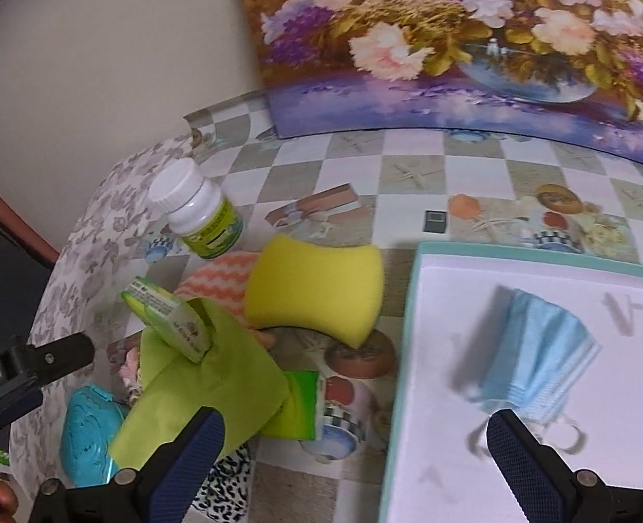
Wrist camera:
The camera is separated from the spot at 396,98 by 32.6 centimeters.
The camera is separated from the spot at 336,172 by 33.5 centimeters.
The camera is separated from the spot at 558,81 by 23.8 centimeters.
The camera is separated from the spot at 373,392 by 20.4 centimeters.
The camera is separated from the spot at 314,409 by 18.7 centimeters.
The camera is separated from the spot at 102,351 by 30.6 centimeters.
